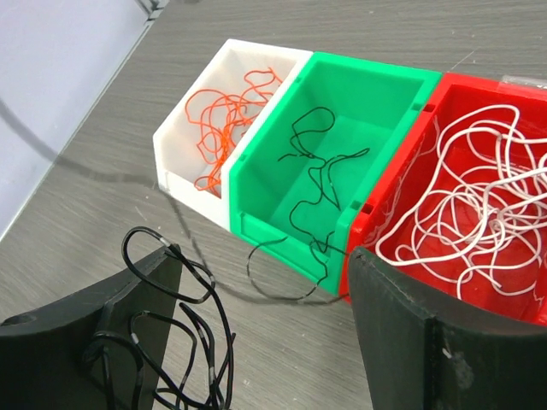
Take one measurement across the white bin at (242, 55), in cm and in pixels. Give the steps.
True size ≈ 18.4 cm
Edge pixels: (182, 202), (256, 44)
Size in pixels = √((256 − 182)² + (202 − 44)²) = 174 px
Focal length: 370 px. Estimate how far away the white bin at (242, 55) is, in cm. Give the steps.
Depth = focal length × true size / size in pixels = 370 × 18.4 / 174 = 39.1 cm
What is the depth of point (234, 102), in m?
0.419
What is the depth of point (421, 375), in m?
0.078
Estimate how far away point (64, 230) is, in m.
0.513
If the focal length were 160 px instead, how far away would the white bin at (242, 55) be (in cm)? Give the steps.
Depth = focal length × true size / size in pixels = 160 × 18.4 / 174 = 16.9 cm
